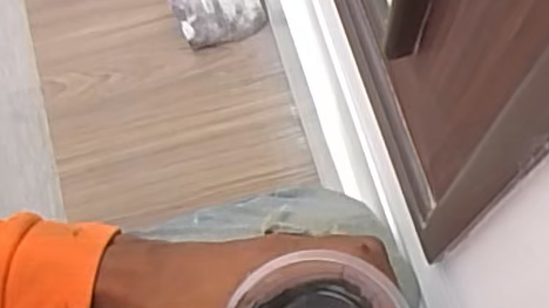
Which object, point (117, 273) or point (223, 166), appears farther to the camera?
point (223, 166)

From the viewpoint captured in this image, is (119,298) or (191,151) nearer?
(119,298)

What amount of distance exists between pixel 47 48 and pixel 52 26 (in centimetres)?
3.3

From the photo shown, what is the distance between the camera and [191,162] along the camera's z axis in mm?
898

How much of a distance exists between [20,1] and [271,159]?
0.411m

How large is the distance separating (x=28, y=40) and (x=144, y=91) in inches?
6.90

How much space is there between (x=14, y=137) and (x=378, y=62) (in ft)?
2.030

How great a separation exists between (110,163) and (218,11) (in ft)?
0.762

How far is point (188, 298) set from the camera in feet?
1.288

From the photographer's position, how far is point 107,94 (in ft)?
3.093

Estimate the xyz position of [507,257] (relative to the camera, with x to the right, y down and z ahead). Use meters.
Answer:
(0.095, 0.042, 0.294)

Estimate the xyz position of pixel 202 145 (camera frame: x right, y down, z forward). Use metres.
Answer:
(-0.088, -0.010, 0.904)

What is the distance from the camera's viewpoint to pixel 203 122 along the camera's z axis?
3.017 feet

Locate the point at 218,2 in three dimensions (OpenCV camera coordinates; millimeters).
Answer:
(-70, -191, 923)

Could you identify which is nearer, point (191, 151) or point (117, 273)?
point (117, 273)

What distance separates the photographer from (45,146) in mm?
918

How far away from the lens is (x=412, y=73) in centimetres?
38.0

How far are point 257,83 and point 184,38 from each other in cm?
11.1

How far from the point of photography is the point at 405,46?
356mm

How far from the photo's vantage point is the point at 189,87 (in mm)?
942

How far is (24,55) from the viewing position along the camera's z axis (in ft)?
3.176
